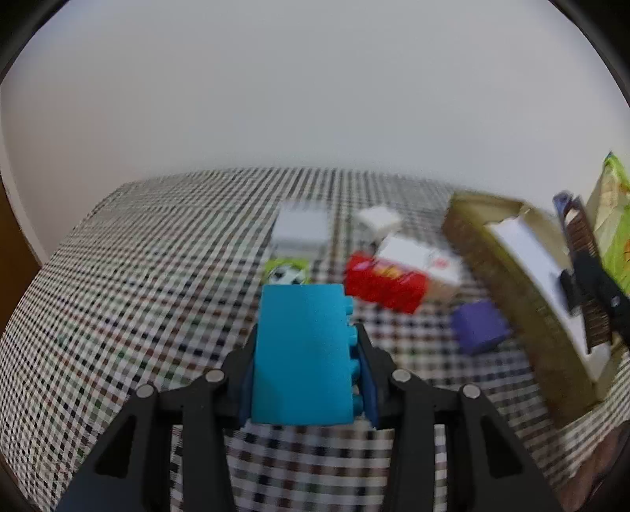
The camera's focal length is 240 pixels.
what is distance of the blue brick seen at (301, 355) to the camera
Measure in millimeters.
95 millimetres
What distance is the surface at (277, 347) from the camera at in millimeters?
97 millimetres
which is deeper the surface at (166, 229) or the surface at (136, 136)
the surface at (136, 136)
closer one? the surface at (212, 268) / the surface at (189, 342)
the surface at (189, 342)
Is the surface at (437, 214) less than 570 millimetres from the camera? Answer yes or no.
yes
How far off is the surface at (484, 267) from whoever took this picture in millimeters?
208 millimetres
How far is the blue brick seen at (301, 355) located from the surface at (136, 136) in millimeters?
622 millimetres
